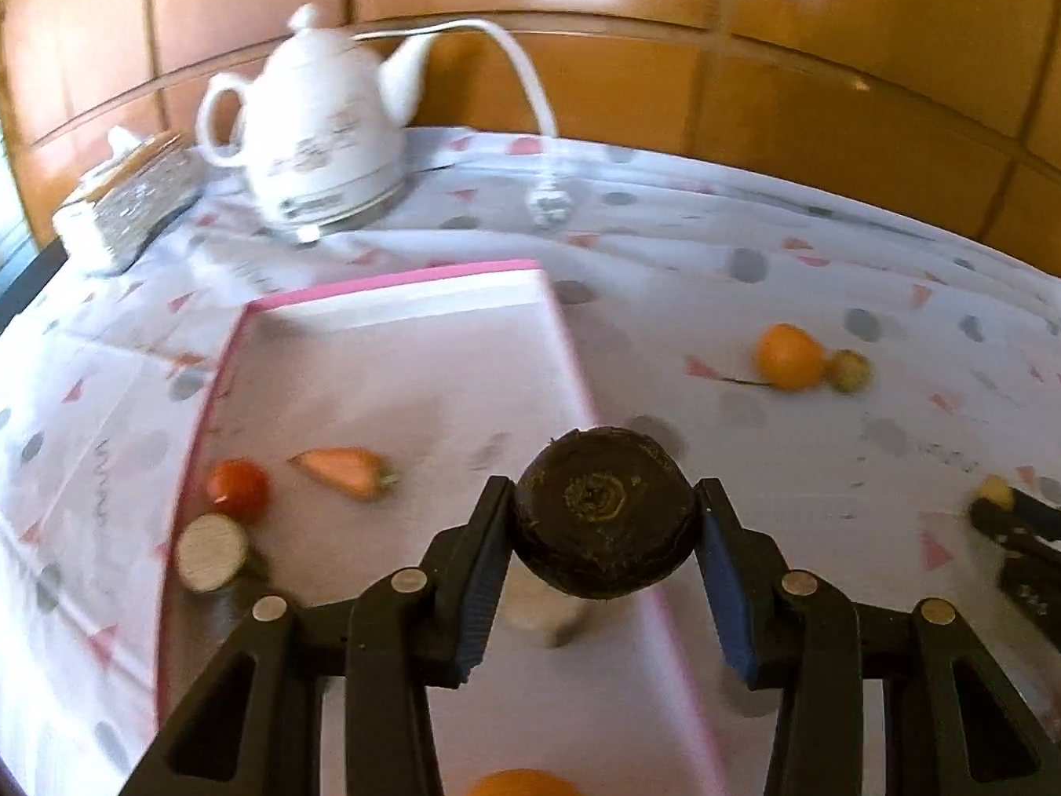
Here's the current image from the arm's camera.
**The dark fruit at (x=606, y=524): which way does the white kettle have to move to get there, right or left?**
right

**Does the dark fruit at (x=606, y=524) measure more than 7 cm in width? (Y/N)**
N

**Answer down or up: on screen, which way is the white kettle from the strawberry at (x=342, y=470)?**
up

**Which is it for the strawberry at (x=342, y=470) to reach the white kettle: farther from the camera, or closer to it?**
farther

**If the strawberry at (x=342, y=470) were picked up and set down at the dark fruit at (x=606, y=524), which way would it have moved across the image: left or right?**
right

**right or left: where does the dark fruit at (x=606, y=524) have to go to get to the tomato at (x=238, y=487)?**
left

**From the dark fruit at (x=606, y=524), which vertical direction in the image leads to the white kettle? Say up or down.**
up

